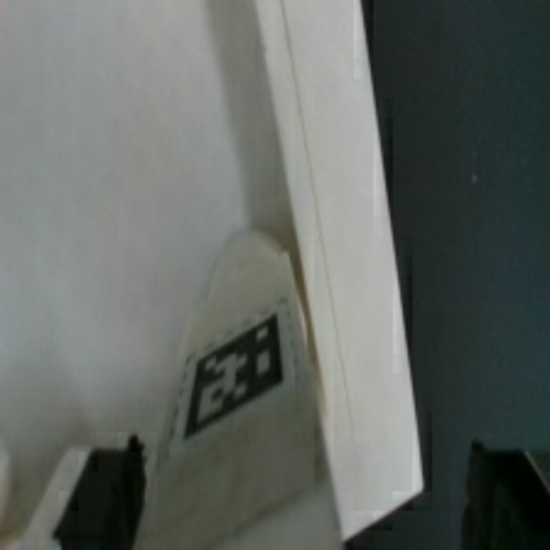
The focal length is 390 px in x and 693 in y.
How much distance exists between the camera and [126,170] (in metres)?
0.13

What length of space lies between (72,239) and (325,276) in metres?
0.09

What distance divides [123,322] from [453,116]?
127 millimetres

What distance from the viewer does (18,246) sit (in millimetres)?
134

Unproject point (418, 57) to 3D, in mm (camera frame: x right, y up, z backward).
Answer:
(50, 43, -138)

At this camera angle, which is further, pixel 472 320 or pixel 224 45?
pixel 472 320

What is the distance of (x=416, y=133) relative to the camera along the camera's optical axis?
142 mm

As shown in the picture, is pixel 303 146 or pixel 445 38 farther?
pixel 445 38

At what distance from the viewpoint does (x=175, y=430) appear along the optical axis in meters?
0.08

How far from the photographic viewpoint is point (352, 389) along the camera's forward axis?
0.12m

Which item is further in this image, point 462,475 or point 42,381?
point 462,475

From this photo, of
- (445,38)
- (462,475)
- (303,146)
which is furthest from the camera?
(462,475)

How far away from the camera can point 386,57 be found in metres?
0.14

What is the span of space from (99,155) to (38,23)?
2.9 centimetres

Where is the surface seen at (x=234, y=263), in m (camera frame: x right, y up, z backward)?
(-0.015, 0.001, -0.127)

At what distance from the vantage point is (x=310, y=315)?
0.393 ft

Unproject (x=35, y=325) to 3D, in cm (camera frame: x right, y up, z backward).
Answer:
(-8.6, -1.1, -13.8)

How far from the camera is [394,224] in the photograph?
147 millimetres

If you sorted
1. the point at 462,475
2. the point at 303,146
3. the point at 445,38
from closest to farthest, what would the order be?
the point at 303,146
the point at 445,38
the point at 462,475

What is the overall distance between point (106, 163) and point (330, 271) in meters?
0.08

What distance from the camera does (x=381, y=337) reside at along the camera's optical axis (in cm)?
12.2

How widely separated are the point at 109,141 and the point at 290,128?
64 millimetres

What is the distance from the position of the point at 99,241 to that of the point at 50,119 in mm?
27
